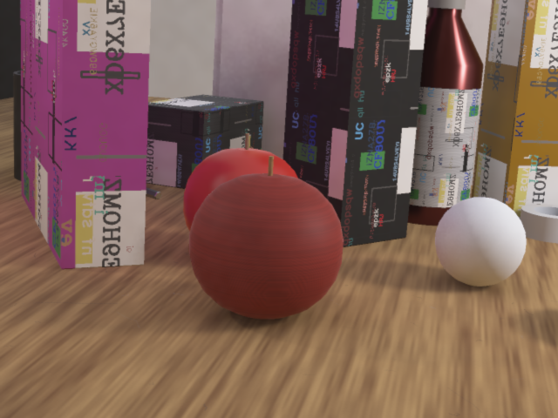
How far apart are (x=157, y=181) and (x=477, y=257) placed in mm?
355

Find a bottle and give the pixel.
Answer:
[445,115]

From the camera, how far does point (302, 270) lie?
46.3 cm

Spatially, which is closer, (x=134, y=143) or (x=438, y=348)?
(x=438, y=348)

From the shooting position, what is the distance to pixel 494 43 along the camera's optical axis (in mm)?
763

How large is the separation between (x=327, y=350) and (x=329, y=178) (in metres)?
0.211

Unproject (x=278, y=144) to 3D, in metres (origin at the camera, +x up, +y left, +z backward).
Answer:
(0.063, 0.000, -0.919)

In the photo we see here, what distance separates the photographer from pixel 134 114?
55.5cm

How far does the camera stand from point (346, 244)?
0.649 m

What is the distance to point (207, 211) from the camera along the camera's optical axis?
0.476 m

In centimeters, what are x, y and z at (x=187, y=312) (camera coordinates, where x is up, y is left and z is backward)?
(-5.6, 4.9, -50.0)

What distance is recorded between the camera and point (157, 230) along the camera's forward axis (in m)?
0.666

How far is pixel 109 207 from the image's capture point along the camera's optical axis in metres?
0.563

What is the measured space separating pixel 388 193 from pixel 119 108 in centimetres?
21.2

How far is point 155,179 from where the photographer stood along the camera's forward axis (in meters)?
0.820

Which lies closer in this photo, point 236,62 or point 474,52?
point 474,52

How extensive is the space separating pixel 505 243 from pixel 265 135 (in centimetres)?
40.8

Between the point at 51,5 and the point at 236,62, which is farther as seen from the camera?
the point at 236,62
